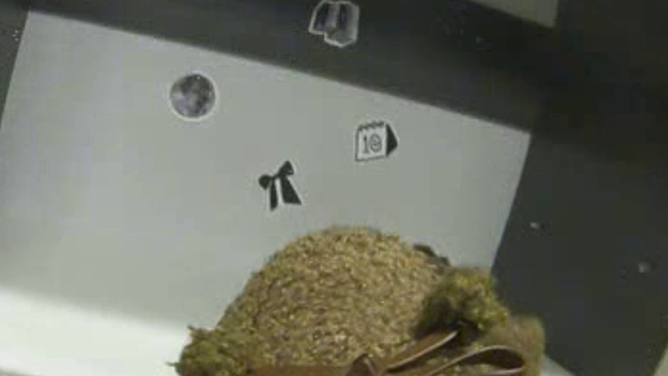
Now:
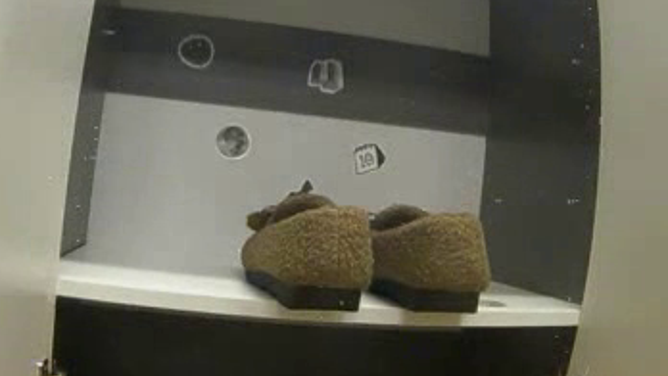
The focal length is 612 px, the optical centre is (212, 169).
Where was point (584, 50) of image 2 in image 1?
out of view
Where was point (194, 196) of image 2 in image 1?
[134, 165]
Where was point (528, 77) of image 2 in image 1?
[607, 70]
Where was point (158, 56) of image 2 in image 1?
out of view
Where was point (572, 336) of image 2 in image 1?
out of view
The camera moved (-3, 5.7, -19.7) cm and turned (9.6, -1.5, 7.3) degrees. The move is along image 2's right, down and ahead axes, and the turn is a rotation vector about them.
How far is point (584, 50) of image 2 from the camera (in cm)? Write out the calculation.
Same point in image 1: out of view, so can't triangulate
Depth ≈ 50.2 cm
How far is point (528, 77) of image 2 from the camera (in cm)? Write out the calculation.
Same point in image 1: (607, 70)
Lens distortion: too large to triangulate
Depth ≈ 62.3 cm
